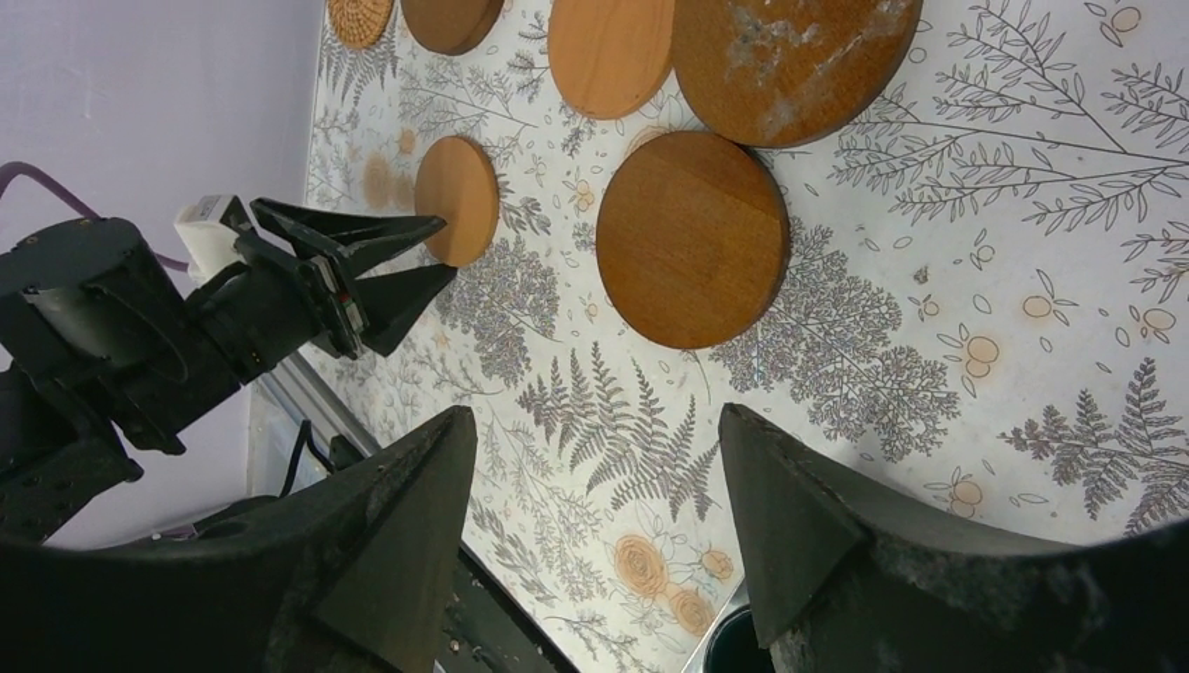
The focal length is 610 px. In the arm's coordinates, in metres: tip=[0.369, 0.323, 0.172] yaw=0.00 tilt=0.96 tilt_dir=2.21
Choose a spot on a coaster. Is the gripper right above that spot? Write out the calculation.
Coaster: pixel (690, 239)
Spot straight below the gripper: (839, 339)
Gap right in the picture ~ -0.072 m
Gap up in the picture ~ 0.045 m
Picture right, in the arm's axes = (cos(yaw), sin(yaw)) = (cos(0.00), sin(0.00)) = (1.000, 0.000)
Picture up, in the arm's axes = (-sin(yaw), cos(yaw)) = (0.000, 1.000)
Move = gap right * picture right + gap up * picture up = -0.072 * (1.000, 0.000) + 0.045 * (0.000, 1.000) = (-0.072, 0.045) m
Goal = tip + move = (0.369, 0.323) + (-0.072, 0.045) = (0.297, 0.368) m
Distance to move = sqrt((-0.072)**2 + 0.045**2) = 0.085 m
Lined up (within 0.02 m)? 0.085 >= 0.02, so no
